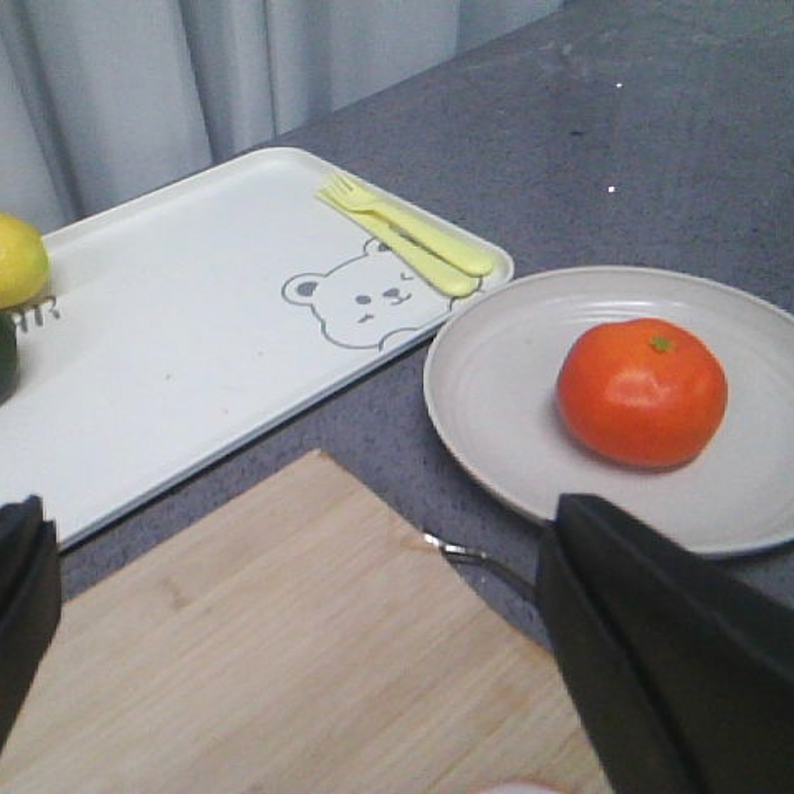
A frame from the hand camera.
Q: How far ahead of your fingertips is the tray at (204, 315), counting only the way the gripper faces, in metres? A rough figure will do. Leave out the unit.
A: 0.38
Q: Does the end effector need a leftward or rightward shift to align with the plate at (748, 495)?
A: right
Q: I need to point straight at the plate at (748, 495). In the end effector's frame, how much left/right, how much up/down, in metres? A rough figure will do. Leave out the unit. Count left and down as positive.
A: -0.21, +0.11
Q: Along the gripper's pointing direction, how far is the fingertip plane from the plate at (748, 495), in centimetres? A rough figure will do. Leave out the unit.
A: 22
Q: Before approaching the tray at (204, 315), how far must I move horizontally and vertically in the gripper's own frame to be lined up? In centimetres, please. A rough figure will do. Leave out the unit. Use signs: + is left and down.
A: +5, +8
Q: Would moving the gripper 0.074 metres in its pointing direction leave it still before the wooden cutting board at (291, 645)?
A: Yep
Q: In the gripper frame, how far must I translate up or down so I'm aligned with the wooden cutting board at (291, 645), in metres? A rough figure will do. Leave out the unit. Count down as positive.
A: +0.14
